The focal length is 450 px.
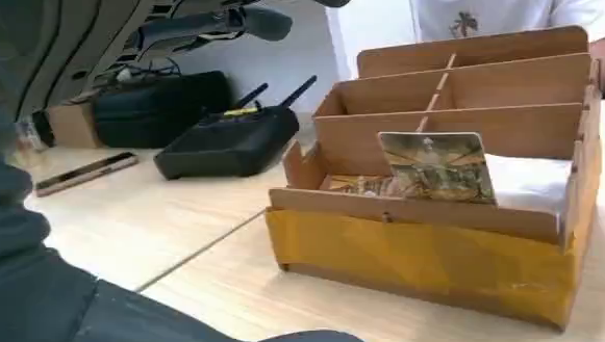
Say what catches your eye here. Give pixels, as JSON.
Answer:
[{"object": "gold-printed card", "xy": [438, 165]}, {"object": "cardboard box", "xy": [429, 256]}]

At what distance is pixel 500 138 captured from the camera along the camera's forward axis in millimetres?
277

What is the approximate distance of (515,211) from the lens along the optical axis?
0.22m

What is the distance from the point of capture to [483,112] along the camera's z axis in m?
0.28

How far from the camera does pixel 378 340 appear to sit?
0.25 metres

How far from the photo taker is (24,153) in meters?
0.94

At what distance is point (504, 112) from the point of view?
27.1cm

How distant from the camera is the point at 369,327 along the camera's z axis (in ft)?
0.85

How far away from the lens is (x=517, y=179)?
0.804 feet
